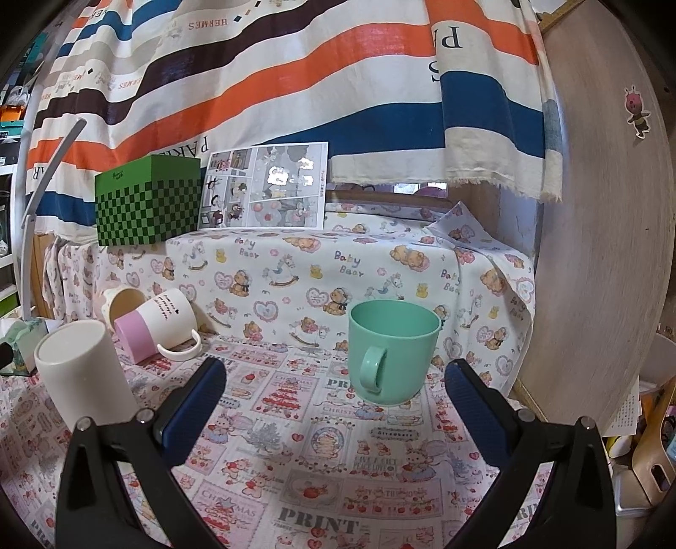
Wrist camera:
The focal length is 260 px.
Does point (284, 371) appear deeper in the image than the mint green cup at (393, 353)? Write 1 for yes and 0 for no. 1
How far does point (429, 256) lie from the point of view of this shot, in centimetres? Estimated at 29.2 centimetres.
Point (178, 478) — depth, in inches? 5.2 inches.
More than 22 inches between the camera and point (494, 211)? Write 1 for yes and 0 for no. 0
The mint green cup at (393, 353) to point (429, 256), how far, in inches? I'd say 5.4 inches.
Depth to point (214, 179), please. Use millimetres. Looks like 403 millimetres.
